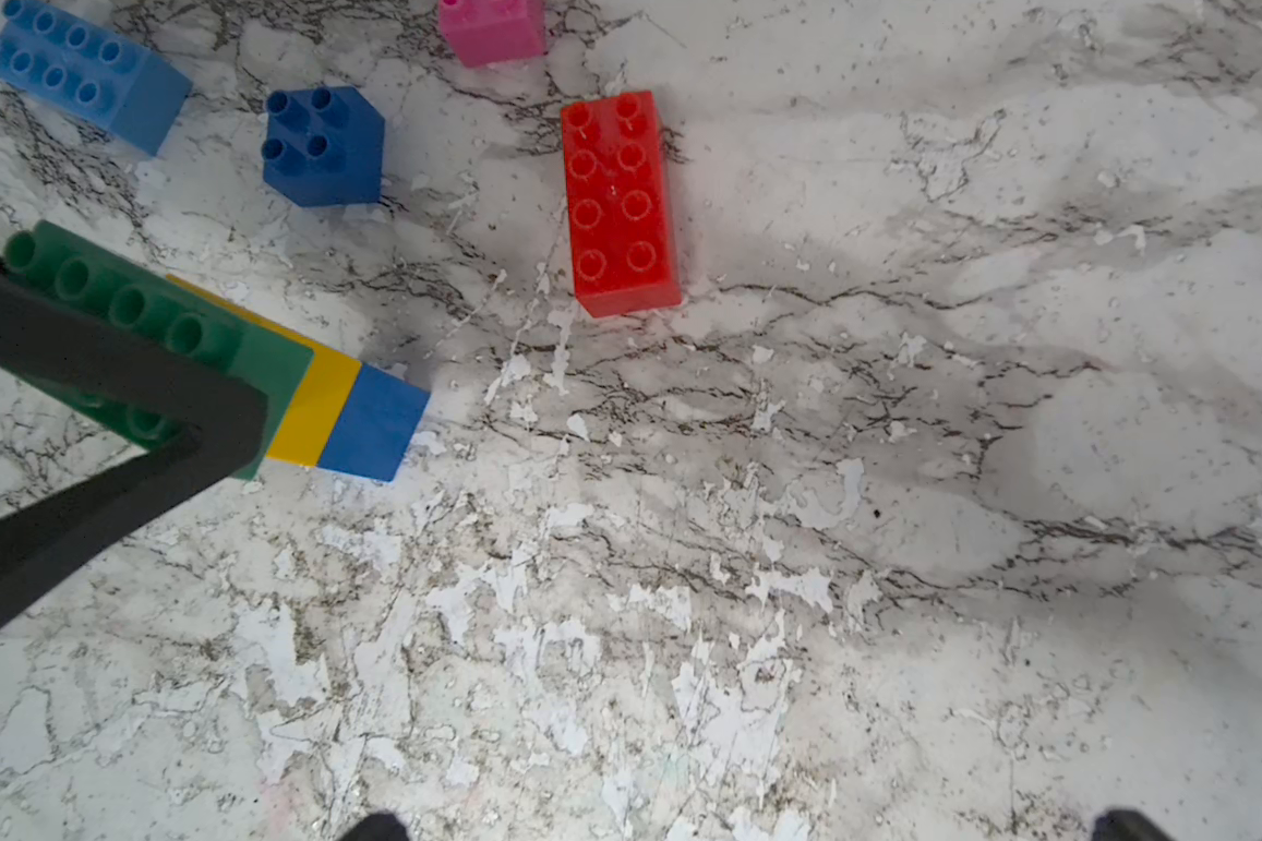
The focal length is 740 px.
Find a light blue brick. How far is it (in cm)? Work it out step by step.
Position in the image: (51, 55)
Edges: (64, 110), (105, 28)
Size in pixels = sqrt((105 - 64)^2 + (110 - 28)^2) = 92 px
Real size: about 3.2 cm
Distance = focal length * real size / size in pixels = 740 * 3.2 / 92 = 25.7 cm
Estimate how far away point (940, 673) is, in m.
0.223
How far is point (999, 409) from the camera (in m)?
0.233
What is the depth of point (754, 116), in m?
0.257
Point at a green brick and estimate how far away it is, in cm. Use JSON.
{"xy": [87, 277], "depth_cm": 15.0}
